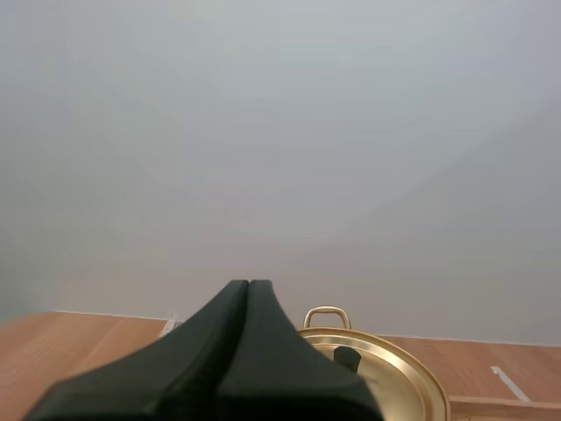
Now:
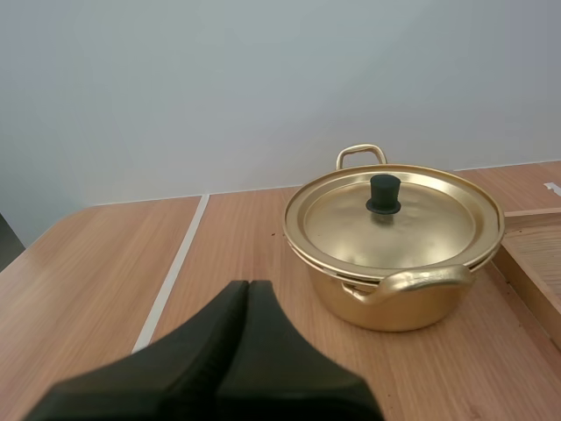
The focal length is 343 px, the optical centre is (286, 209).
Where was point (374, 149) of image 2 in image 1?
[341, 313]
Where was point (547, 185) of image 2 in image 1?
[493, 369]
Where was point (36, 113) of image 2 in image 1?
[34, 214]
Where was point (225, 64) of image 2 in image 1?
[222, 209]
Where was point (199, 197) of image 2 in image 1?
[164, 322]
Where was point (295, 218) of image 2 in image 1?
hidden
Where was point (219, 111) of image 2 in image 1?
[206, 246]
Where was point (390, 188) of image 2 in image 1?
[351, 362]
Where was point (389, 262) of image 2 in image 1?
out of view
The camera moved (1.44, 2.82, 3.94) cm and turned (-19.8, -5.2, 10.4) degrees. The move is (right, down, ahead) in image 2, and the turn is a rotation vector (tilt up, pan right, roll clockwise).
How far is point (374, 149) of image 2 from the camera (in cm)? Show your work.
Match in image 1: (341, 313)
Lens distortion: small
Corrected for the turn = (341, 313) rotated by (19.8, 5.2, -10.4) degrees = (378, 179)
Disparity in y = 179 - 149 = 30 px
Pixels from centre = 179 - 209 = -30 px
Depth = (focal length × move down - pixels from centre × move ahead) / disparity = (343 × 2.82 - (-30) × 3.94) / 30 = (967.26 - (-118.2)) / 30 = 1085.46 / 30 = 36.2 cm
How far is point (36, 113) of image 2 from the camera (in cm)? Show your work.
Match in image 1: (34, 214)
Lens distortion: small
Corrected for the turn = (34, 214) rotated by (19.8, 5.2, -10.4) degrees = (66, 138)
Disparity in x = 66 - 36 = 30 px
Pixels from centre = 66 - 286 = -220 px
Depth = (focal length × move right - pixels from centre × move ahead) / disparity = (343 × 1.44 - (-220) × 3.94) / 30 = (493.92 - (-866.8)) / 30 = 1360.72 / 30 = 45.4 cm
